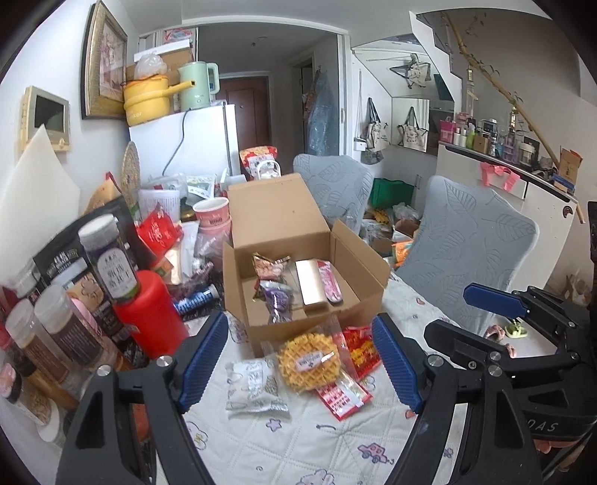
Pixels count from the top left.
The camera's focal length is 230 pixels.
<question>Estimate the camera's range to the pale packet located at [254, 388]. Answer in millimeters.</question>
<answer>Roughly 266 mm.</answer>
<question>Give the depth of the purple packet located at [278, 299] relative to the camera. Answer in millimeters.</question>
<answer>Roughly 406 mm.</answer>
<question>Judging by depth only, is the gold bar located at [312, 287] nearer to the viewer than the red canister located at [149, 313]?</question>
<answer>No.</answer>
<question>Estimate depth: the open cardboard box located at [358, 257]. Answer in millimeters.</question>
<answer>Roughly 436 mm.</answer>
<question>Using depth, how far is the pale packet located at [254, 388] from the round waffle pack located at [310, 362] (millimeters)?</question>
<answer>Roughly 86 mm.</answer>
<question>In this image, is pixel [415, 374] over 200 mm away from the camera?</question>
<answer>No.</answer>
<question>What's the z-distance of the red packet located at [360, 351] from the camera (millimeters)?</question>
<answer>Roughly 324 mm.</answer>
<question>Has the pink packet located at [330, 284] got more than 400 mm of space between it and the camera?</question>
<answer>Yes.</answer>
